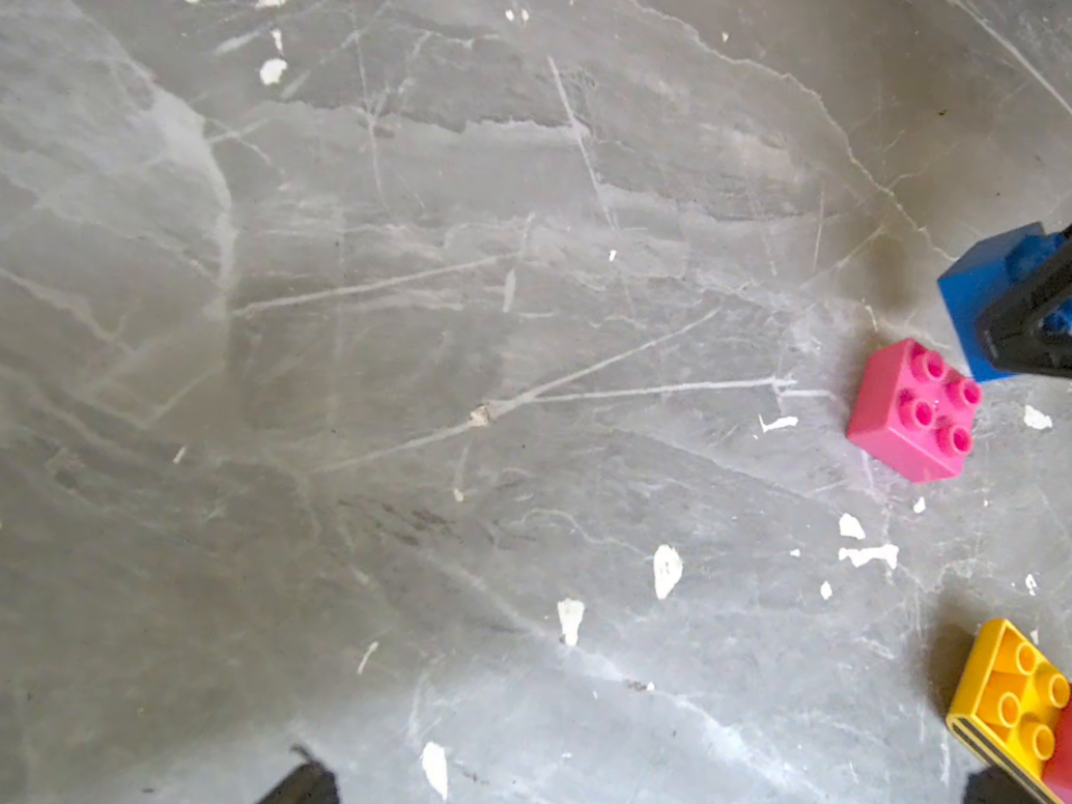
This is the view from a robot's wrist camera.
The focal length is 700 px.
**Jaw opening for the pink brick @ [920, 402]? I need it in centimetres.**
3.8 cm.

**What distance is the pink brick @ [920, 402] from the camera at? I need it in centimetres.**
21.1 cm.

